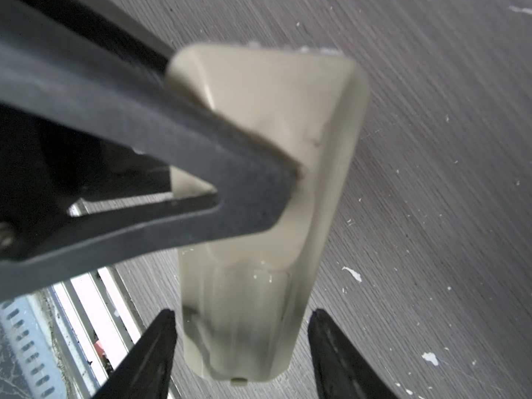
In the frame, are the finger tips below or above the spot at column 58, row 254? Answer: Below.
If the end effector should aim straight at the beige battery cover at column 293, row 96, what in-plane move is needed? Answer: 1.1 centimeters to the right, then 7.9 centimeters up.
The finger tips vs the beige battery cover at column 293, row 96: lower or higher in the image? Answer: Lower.
